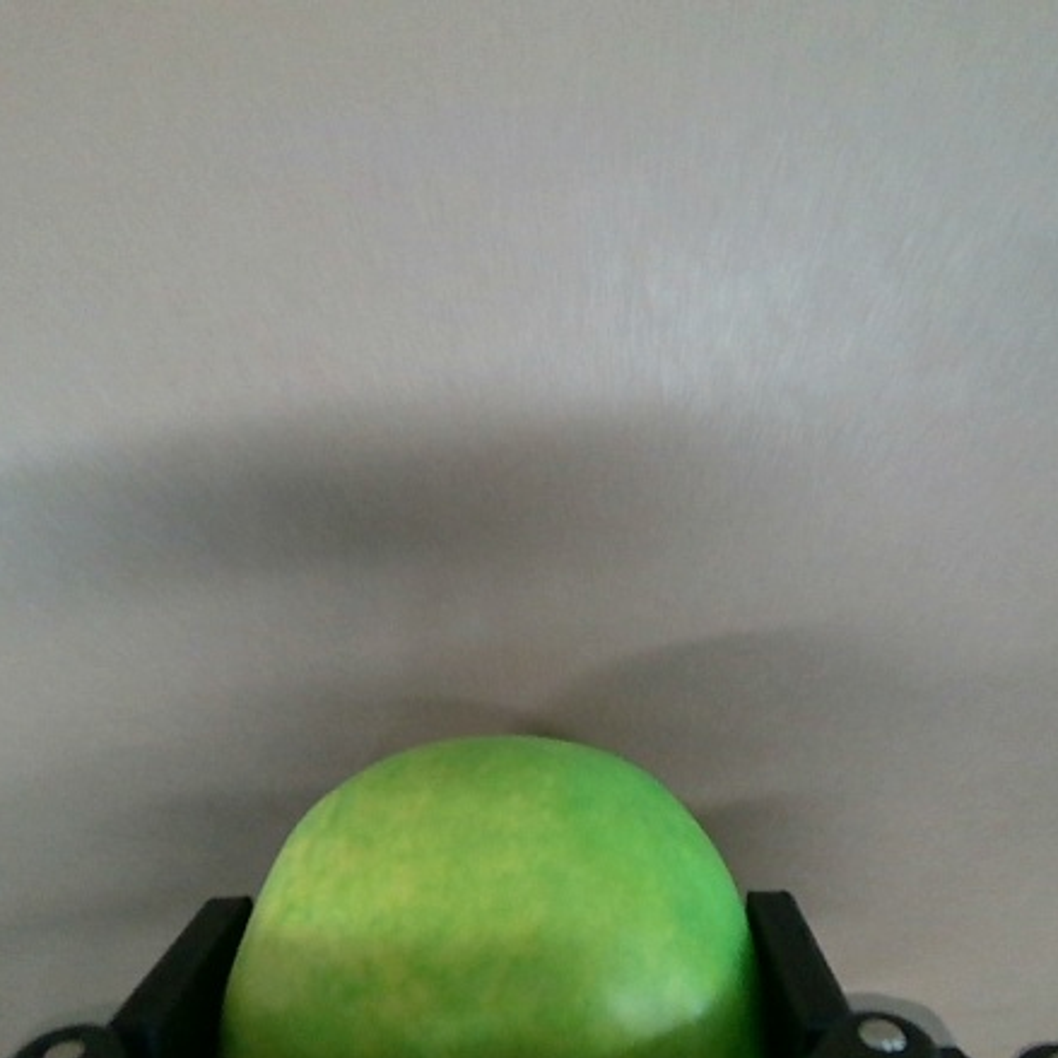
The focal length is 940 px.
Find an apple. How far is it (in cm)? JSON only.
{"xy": [495, 962], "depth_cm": 11.2}
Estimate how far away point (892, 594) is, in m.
0.181
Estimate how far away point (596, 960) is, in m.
0.114
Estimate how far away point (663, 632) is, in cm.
18.3
